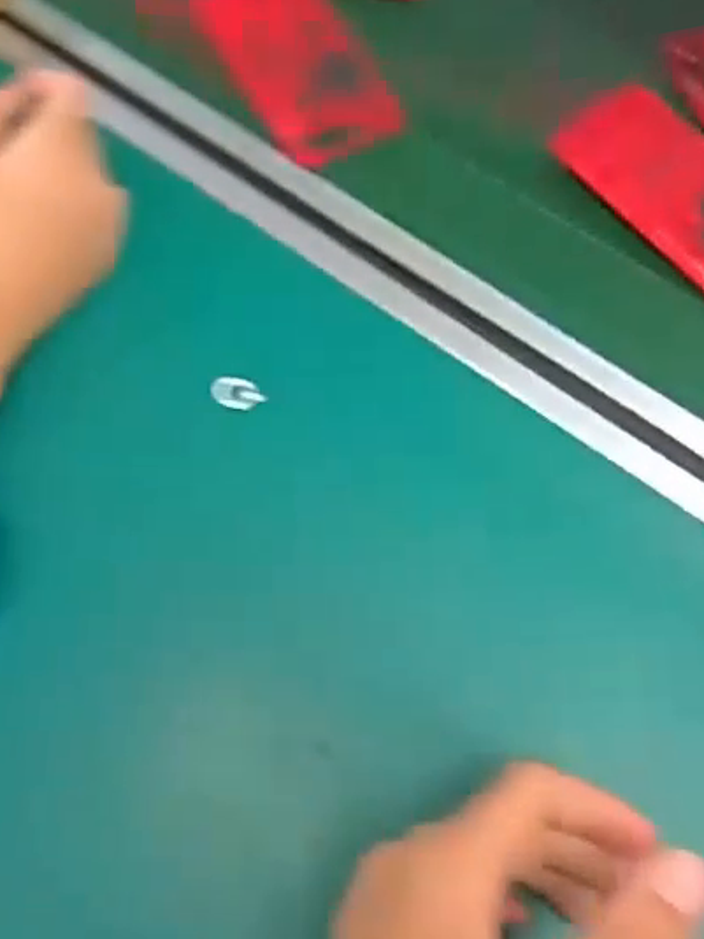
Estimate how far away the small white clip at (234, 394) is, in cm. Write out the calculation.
Edge pixels: (209, 387), (267, 401)
Actual size ≈ 2.6 cm
Apparent size = sqrt((267 - 209)^2 + (401 - 387)^2) = 60 px
Focal length ≈ 1030 px
Depth = focal length * actual size / apparent size = 1030 * 2.6 / 60 = 44.6 cm
